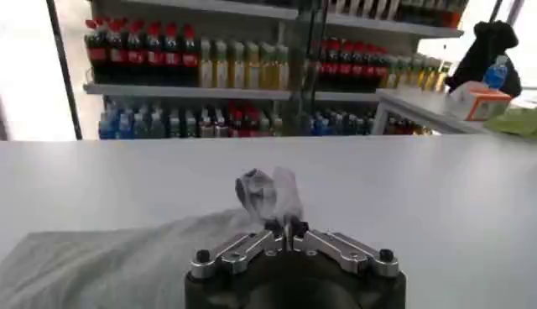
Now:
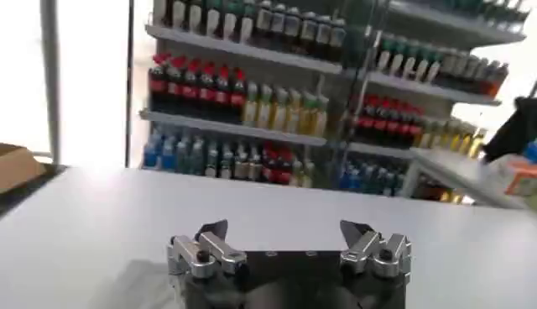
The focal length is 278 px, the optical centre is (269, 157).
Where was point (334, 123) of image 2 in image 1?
[297, 74]
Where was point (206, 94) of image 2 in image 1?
[155, 57]
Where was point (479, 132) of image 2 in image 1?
[444, 65]
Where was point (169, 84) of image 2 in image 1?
[110, 51]
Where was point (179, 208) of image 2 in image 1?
[113, 175]
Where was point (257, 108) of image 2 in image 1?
[213, 67]
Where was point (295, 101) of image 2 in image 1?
[253, 54]
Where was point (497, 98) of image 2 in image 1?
[459, 28]
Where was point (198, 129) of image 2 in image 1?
[154, 98]
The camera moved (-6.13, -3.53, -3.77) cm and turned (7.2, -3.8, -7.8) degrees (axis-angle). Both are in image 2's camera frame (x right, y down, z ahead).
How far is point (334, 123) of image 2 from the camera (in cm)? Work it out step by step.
In image 1: (297, 74)
Lens distortion: small
Corrected for the turn = (297, 74) rotated by (-7.2, 3.8, 7.8) degrees = (323, 116)
Disparity in x = 323 - 334 = -11 px
Pixels from centre = 323 - 269 = 54 px
Depth = (focal length · move right - pixels from centre · move ahead) / disparity = (278 · (-6.13) - 54 · (-3.77)) / (-11) = (-1704.14 - (-203.58)) / (-11) = -1500.56 / (-11) = 136.4 cm
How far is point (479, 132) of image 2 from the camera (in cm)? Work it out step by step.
In image 1: (444, 65)
Lens distortion: small
Corrected for the turn = (444, 65) rotated by (-7.2, 3.8, 7.8) degrees = (474, 125)
Disparity in y = 125 - 132 = -7 px, too small to triangulate
Depth by eye ≈ 160.8 cm
